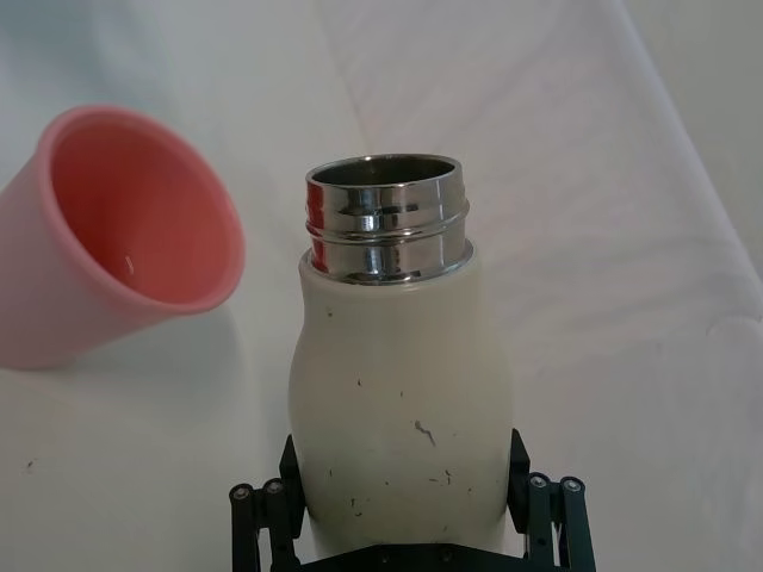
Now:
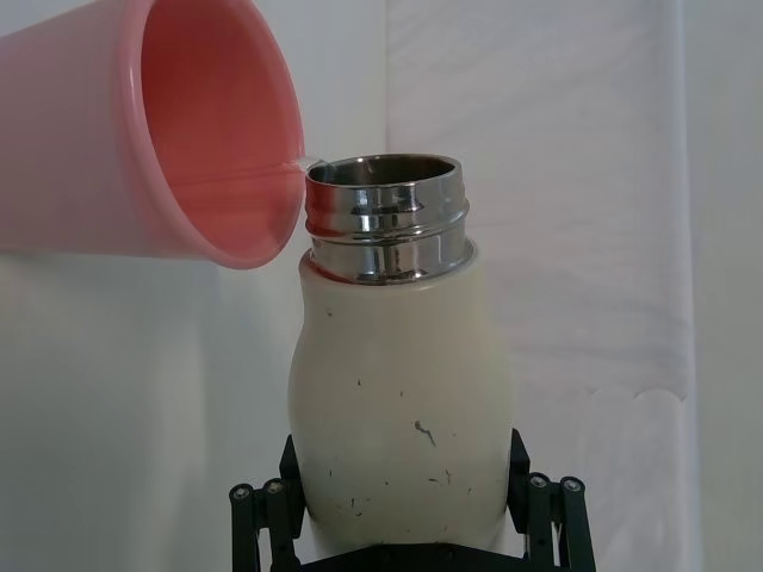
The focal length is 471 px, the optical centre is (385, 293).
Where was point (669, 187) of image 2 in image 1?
[655, 121]
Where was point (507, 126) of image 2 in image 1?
[481, 129]
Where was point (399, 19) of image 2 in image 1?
[356, 79]
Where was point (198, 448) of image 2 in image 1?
hidden
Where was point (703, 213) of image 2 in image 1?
[709, 131]
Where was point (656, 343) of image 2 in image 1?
[706, 273]
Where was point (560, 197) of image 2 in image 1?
[554, 171]
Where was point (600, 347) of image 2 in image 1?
[650, 297]
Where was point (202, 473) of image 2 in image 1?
hidden
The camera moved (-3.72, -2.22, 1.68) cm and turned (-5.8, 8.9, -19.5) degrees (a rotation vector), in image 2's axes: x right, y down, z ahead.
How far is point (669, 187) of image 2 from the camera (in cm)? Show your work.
Same point in image 1: (655, 121)
Lens distortion: small
Corrected for the turn = (655, 121) rotated by (5.8, -8.9, 19.5) degrees = (619, 167)
Shift in x = 619 − 669 = -50 px
Pixels from centre = 619 − 385 = 234 px
Depth = (focal length × move right − pixels from centre × move ahead) / shift = (471 × (-3.72) − 234 × 1.68) / (-50) = (-1752.12 − 393.12) / (-50) = -2145.24 / (-50) = 42.9 cm
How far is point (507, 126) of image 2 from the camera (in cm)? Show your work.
Same point in image 1: (481, 129)
Lens distortion: small
Corrected for the turn = (481, 129) rotated by (5.8, -8.9, 19.5) degrees = (467, 110)
Shift in x = 467 − 507 = -40 px
Pixels from centre = 467 − 385 = 82 px
Depth = (focal length × move right − pixels from centre × move ahead) / shift = (471 × (-3.72) − 82 × 1.68) / (-40) = (-1752.12 − 137.76) / (-40) = -1889.88 / (-40) = 47.2 cm
